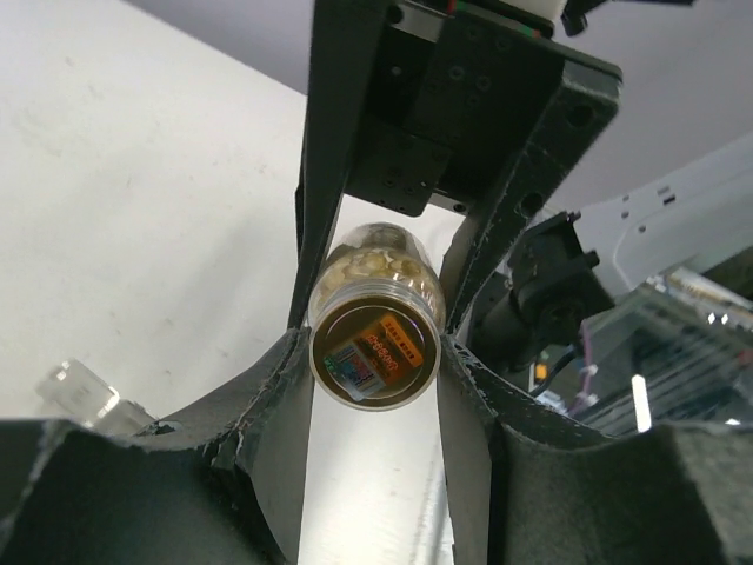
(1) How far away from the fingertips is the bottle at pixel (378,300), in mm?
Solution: 22 mm
